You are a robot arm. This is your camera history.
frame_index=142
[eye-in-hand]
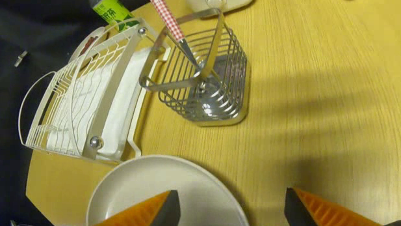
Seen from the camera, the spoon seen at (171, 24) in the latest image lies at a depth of 208 mm.
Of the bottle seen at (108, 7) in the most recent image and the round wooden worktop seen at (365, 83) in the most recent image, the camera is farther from the bottle.
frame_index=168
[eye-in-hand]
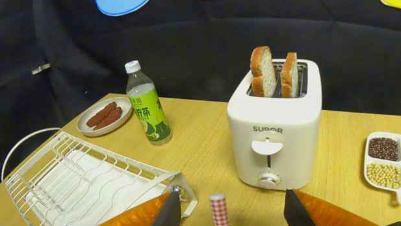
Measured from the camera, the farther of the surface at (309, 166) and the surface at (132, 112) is the surface at (132, 112).
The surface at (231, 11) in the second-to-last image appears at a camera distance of 345 mm.
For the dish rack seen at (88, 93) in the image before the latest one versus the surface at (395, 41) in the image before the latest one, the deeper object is the dish rack seen at (88, 93) in the image before the latest one.
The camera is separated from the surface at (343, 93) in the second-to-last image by 176 mm.
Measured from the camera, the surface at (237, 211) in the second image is 284 mm away.
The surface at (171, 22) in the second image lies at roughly 551 mm from the camera.
